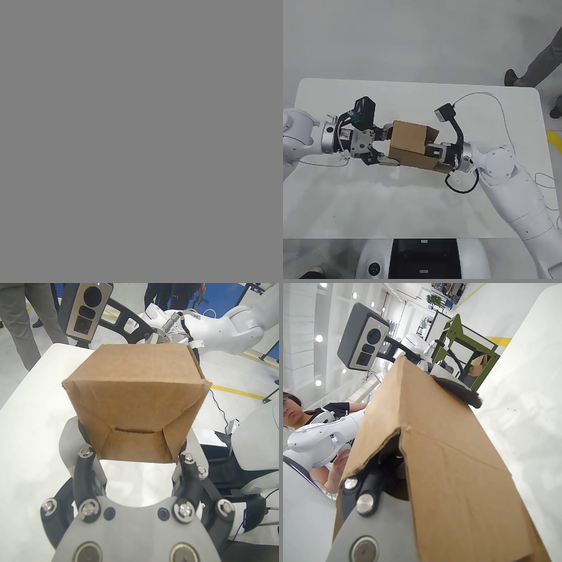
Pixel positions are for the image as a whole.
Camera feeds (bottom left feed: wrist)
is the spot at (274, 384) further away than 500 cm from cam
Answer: No
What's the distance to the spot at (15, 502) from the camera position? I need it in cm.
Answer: 23.8 cm
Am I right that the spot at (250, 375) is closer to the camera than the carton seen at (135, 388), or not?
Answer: No
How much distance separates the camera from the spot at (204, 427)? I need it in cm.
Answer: 134.6 cm
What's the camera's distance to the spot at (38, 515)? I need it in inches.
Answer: 9.4 in
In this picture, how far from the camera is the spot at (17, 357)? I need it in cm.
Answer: 129.7 cm
